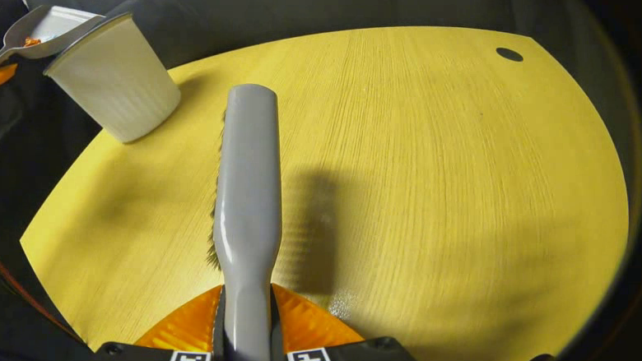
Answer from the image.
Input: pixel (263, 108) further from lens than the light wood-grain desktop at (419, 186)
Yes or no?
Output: no
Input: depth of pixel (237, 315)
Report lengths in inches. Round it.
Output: Depth: 4 inches.
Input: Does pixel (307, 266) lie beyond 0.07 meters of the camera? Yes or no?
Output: yes
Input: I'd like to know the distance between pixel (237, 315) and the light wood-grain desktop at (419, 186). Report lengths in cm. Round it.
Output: Straight line: 16 centimeters.
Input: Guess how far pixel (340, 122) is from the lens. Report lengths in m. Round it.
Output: The camera is 0.27 meters from pixel (340, 122).
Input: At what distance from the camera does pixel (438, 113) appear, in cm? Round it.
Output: Roughly 25 centimeters.
